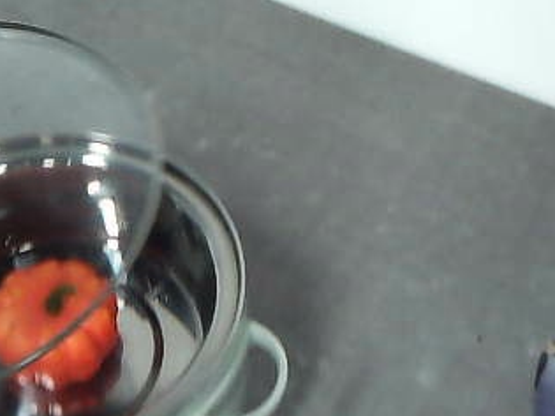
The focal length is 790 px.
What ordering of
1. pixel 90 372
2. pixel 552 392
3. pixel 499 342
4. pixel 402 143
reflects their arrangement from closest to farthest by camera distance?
pixel 552 392 < pixel 90 372 < pixel 499 342 < pixel 402 143

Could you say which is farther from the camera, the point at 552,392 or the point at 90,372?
the point at 90,372

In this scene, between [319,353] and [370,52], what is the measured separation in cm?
36.4

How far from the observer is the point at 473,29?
2.583 ft

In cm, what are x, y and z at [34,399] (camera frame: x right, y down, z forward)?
(-15.7, 12.3, 50.8)

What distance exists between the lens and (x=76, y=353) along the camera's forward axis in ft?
1.573

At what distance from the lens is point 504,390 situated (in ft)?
1.934

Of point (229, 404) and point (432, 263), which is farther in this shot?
point (432, 263)

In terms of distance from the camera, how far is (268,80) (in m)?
0.787

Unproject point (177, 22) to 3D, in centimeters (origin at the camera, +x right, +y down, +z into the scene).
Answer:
(-10.6, -19.6, 83.6)

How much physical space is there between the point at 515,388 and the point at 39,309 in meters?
0.347

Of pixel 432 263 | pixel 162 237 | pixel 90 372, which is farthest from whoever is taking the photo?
pixel 432 263

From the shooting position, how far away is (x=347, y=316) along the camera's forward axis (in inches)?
24.41

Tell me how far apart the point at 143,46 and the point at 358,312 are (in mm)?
365

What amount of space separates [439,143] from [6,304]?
0.432m

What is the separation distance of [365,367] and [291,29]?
401 mm

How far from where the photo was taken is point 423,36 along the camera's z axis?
81.9 centimetres

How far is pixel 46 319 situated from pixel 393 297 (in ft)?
0.930

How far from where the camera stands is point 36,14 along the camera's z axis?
0.823 meters

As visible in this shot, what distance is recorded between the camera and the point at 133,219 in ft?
1.713

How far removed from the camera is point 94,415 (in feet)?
1.723

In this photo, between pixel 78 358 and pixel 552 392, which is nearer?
pixel 552 392

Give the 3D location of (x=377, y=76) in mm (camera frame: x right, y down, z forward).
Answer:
(101, -132, 805)
